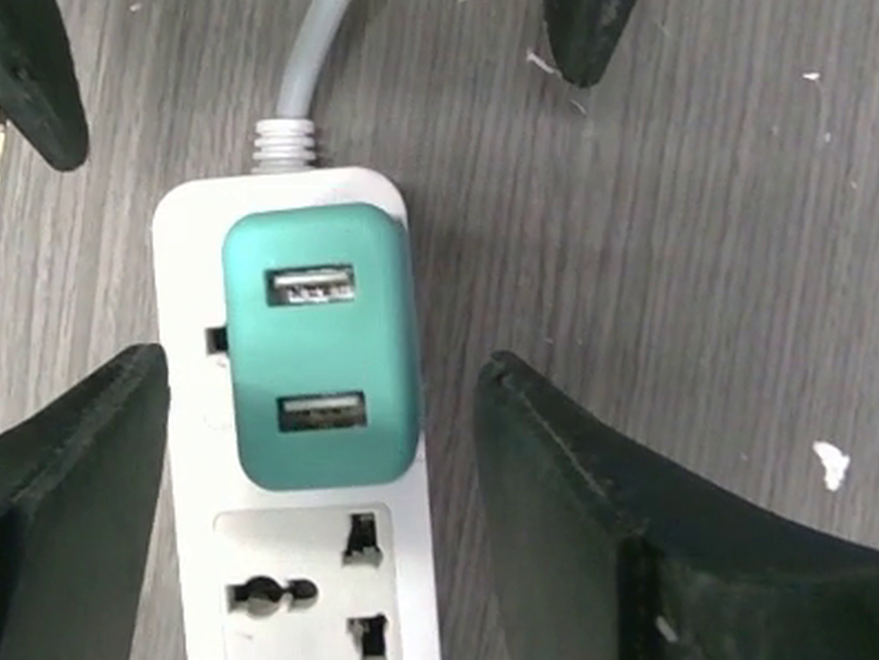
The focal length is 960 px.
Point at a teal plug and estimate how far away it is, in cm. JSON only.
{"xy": [315, 262], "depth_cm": 13.5}
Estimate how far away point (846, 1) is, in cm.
20.2
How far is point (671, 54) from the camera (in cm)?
20.5
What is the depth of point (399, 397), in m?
0.135
